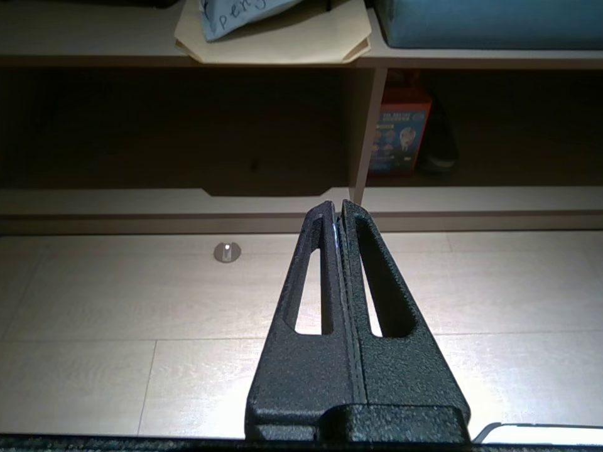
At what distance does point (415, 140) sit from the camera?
87.7cm

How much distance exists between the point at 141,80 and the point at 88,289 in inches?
25.16

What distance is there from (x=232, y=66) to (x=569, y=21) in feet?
1.643

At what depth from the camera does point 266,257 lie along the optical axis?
0.898 meters

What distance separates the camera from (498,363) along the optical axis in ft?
2.491

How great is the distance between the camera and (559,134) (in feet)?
3.483

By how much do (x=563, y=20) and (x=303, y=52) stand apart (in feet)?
1.262

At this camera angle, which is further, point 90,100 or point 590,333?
point 90,100

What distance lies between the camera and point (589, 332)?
2.629ft

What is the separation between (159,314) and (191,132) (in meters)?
0.468

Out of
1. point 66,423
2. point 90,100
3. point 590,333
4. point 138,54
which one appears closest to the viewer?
point 138,54

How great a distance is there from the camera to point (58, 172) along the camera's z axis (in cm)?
93.9

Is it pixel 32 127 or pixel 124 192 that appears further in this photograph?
pixel 32 127

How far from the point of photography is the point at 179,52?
0.607 m

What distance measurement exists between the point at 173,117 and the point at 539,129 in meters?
0.961

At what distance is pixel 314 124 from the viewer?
106.4 centimetres

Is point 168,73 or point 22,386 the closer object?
point 22,386

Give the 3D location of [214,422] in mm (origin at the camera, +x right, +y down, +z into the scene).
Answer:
(-148, 334, 686)

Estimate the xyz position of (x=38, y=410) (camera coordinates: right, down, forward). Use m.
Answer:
(-0.455, 0.318, 0.694)

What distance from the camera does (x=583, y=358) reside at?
0.768 m

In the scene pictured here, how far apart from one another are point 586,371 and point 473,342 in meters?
0.208

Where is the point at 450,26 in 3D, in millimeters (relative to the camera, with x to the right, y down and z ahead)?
(219, -293, 601)

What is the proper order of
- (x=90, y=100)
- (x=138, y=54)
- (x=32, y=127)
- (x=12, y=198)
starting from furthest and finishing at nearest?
(x=90, y=100), (x=32, y=127), (x=12, y=198), (x=138, y=54)
